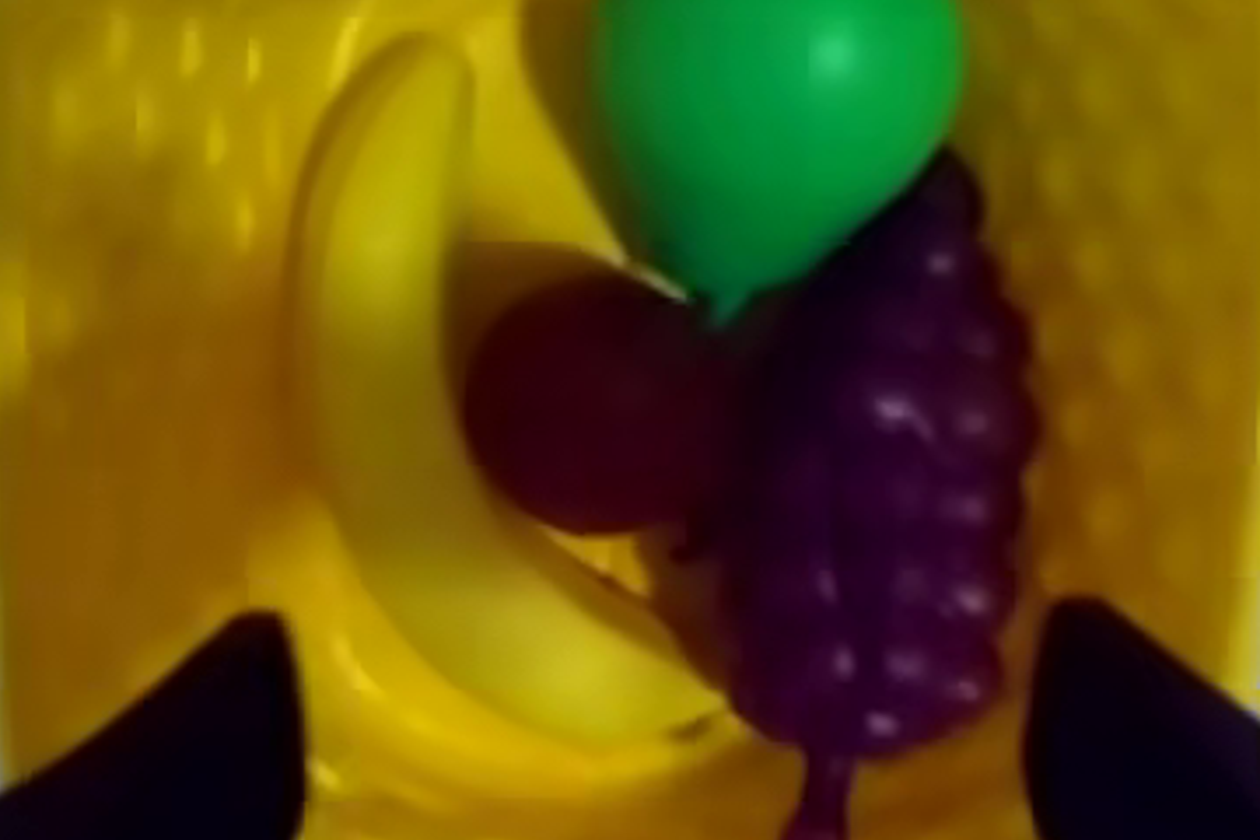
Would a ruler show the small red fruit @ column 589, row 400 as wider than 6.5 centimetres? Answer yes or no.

No

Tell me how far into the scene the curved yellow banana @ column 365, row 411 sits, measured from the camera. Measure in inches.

9.9 inches or so.

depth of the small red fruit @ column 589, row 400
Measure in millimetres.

It's 242 millimetres away.

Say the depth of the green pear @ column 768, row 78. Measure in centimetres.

21.8 centimetres from the camera.

